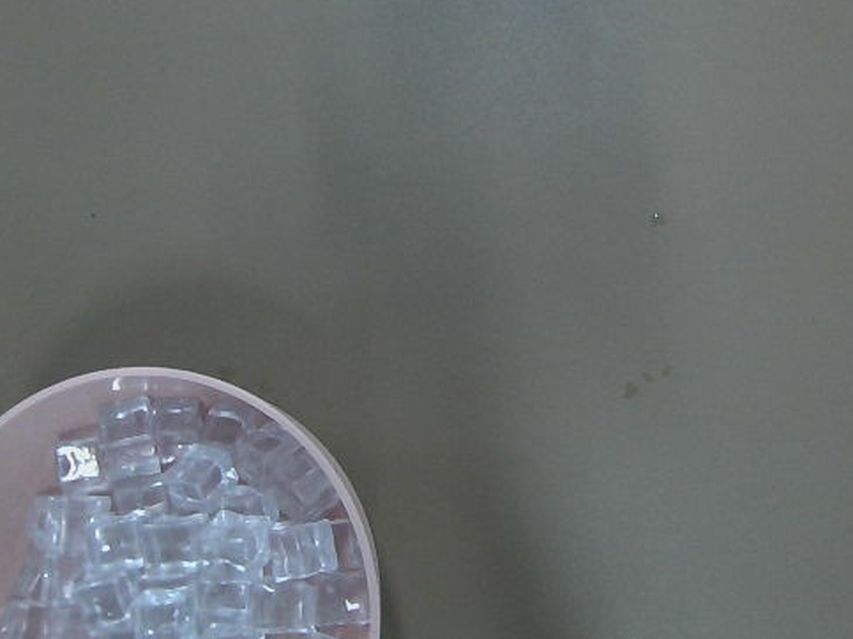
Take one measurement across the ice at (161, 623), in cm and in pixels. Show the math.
Actual size ≈ 2.5 cm
Endpoints: (133, 625), (195, 622)
Size in pixels = √((195 - 133)² + (625 - 622)²) = 62 px
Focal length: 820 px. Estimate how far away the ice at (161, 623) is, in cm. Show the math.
Distance from the camera = focal length · actual size / size in pixels = 820 · 2.5 / 62 = 33.1 cm
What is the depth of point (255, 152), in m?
0.441
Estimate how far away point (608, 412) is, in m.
0.411
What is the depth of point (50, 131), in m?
0.452
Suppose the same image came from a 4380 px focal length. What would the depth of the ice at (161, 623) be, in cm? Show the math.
Distance from the camera = focal length · actual size / size in pixels = 4380 · 2.5 / 62 = 176.6 cm
